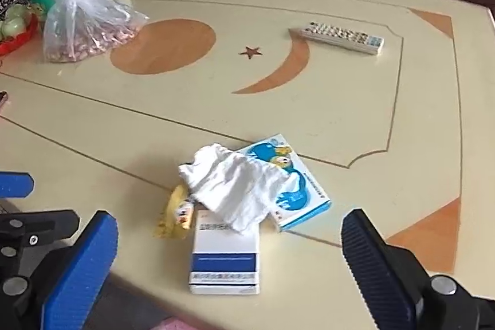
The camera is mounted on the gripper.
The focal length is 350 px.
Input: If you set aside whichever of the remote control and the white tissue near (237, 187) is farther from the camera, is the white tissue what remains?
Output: yes
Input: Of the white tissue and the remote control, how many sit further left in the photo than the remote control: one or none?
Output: one
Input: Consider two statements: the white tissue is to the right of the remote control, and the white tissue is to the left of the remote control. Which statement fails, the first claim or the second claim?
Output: the first claim
